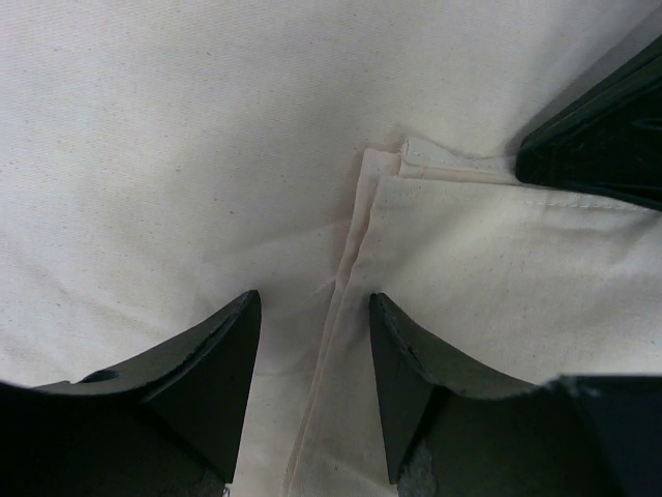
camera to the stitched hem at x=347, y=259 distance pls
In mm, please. 149 mm.
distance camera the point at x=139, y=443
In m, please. 0.058 m.
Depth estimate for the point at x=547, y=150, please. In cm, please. 12.5 cm.
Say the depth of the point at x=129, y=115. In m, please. 0.128 m.
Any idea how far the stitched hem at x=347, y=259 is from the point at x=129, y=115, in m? 0.086 m.
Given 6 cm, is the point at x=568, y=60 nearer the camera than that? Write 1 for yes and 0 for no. 0
